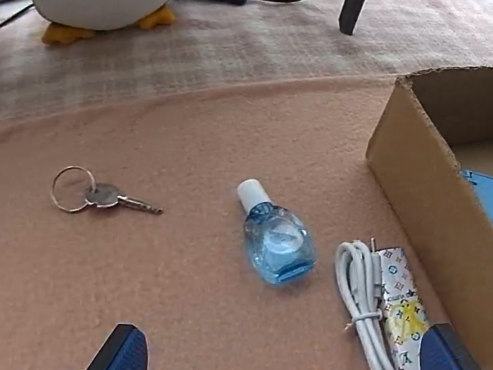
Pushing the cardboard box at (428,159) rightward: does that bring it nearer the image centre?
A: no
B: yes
A: no
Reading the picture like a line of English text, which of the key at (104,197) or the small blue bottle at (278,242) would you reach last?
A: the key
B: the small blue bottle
B: the small blue bottle
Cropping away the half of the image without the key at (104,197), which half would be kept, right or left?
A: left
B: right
A: left
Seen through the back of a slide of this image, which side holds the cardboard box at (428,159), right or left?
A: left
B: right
A: left
